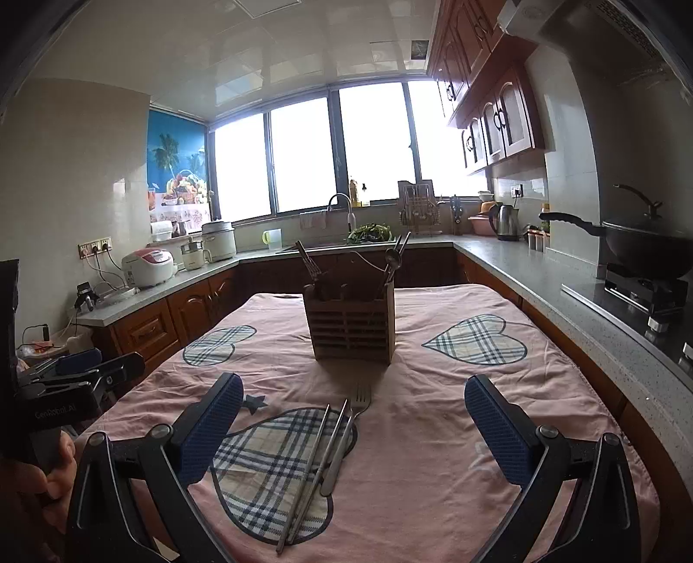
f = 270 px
**What's the distance from my viewpoint to the spot at <129, 270>? [m]**
The depth is 1.13 meters.

**What's the distance from my viewpoint to the spot at <158, 247>? [m]**
The depth is 1.55 meters.

**What's the distance from my viewpoint to the spot at <418, 237>? [m]**
The depth is 1.76 meters.

**What's the distance from my viewpoint to the spot at <244, 150>? [m]**
The depth is 2.23 meters.

**What's the distance from my viewpoint to the spot at <320, 488>? [m]**
The depth is 0.22 meters.

**What's the distance from my viewpoint to the spot at <387, 97>? [m]**
The depth is 1.91 meters.

**So how far away from us is the spot at <195, 127> in this picture? [m]**
Maybe 1.92 meters.

